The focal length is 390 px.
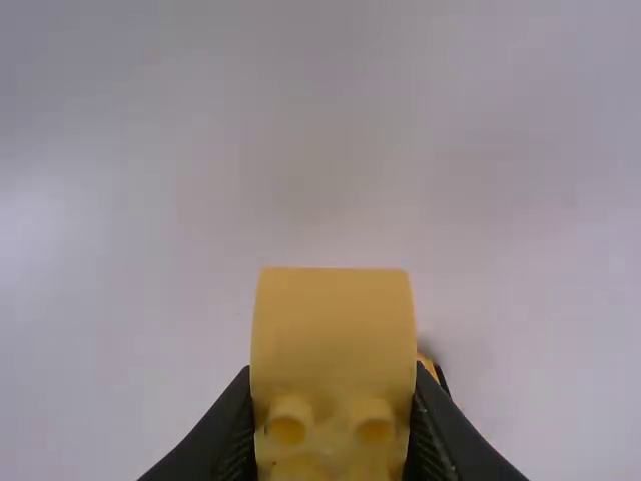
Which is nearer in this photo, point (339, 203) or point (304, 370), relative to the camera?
point (304, 370)

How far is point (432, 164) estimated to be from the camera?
0.143m

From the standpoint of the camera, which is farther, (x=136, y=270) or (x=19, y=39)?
(x=136, y=270)

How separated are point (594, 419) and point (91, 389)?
257 mm

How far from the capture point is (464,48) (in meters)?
0.127

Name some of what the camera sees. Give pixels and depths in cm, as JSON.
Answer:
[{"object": "yellow studded block", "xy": [333, 326], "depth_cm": 7.7}]

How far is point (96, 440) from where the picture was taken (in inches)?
7.91

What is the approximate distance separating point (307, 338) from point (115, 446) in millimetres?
189

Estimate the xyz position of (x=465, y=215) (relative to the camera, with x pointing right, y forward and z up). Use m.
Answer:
(0.053, 0.153, 0.011)

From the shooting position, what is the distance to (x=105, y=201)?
145mm

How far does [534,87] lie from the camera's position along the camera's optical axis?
133 millimetres

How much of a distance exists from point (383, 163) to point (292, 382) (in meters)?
0.092

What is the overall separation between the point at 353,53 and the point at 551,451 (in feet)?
0.756

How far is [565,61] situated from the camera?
12.9 cm

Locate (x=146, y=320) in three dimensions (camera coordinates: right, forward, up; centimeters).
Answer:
(-7.9, 16.9, -3.3)

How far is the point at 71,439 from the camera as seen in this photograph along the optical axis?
0.656ft

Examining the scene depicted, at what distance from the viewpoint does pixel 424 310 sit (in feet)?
0.562
